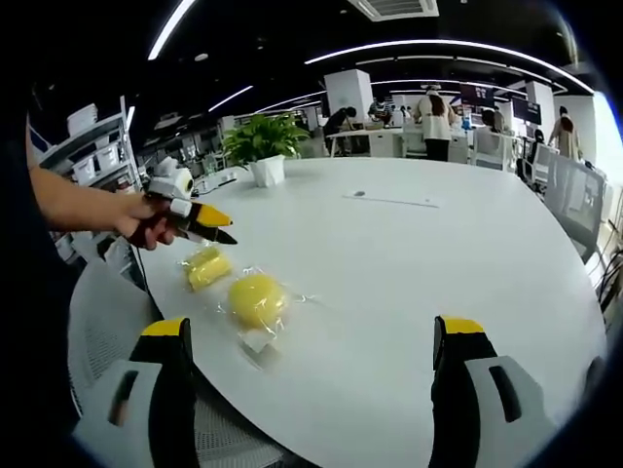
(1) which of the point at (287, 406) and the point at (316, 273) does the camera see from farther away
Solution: point at (316, 273)
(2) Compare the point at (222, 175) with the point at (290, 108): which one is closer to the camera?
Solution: point at (222, 175)
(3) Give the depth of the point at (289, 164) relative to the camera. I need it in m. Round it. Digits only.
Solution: 1.4
